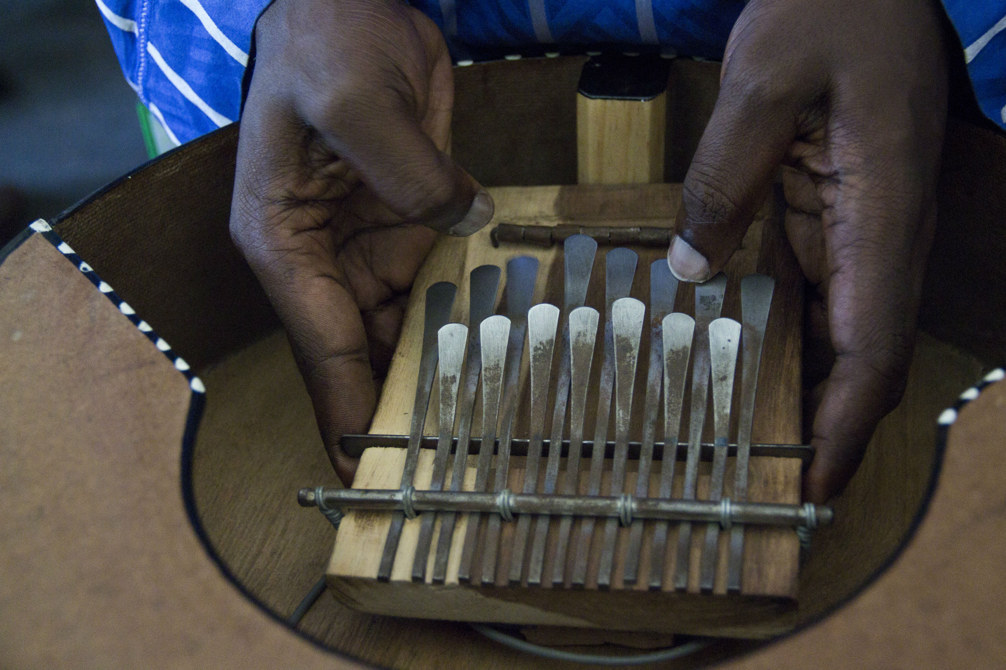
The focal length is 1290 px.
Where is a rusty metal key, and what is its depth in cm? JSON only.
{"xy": [652, 400], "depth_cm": 44.0}
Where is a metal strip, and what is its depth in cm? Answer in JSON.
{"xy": [570, 504], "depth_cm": 40.9}
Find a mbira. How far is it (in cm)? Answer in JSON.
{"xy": [585, 429], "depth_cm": 45.3}
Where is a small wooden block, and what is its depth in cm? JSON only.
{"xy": [620, 140], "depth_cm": 55.7}
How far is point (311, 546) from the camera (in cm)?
49.1
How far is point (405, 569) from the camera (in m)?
0.412
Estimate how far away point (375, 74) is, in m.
0.486
